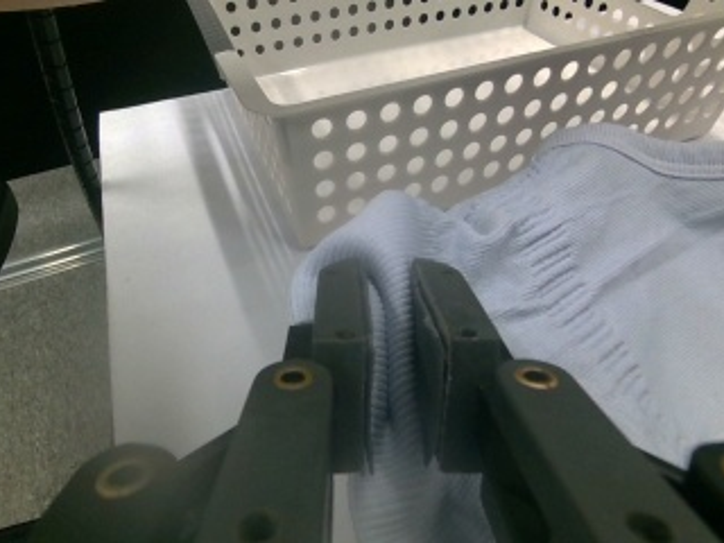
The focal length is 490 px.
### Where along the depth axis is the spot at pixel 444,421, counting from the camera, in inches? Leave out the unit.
3.1

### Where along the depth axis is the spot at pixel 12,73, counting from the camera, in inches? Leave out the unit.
44.4

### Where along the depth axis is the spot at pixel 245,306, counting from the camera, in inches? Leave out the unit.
8.9

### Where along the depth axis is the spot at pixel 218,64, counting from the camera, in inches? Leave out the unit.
8.3

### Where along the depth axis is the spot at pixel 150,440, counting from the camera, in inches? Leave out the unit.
7.3

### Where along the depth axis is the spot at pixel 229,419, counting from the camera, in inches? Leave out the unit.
7.5

